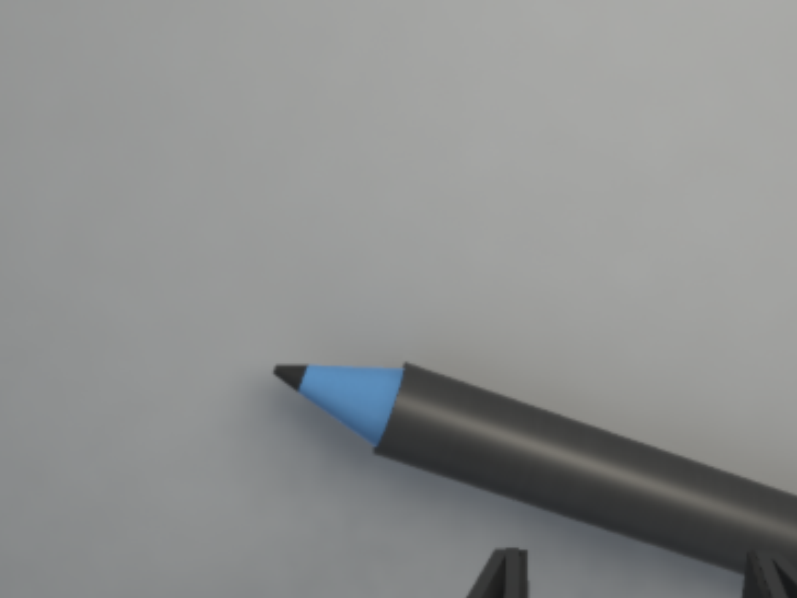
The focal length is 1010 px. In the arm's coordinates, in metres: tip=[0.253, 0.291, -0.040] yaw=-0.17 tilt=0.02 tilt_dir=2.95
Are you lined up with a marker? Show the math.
Marker: at (655, 496)
Spot straight below the gripper: (623, 499)
Offset right in the picture ~ 0.006 m
Offset up in the picture ~ 0.000 m
Picture right, in the arm's axes = (cos(yaw), sin(yaw)) = (cos(-0.17), sin(-0.17)) = (0.986, -0.169)
Picture up, in the arm's axes = (-sin(yaw), cos(yaw)) = (0.169, 0.986)
Move = offset right * picture right + offset up * picture up = 0.006 * (0.986, -0.169) + 0.000 * (0.169, 0.986) = (0.006, -0.001) m
Target = tip + move = (0.253, 0.291) + (0.006, -0.001) = (0.259, 0.290) m
Distance to move = sqrt(0.006**2 + (-0.001)**2) = 0.006 m
Lined up (within 0.02 m)? 0.006 < 0.02, so yes
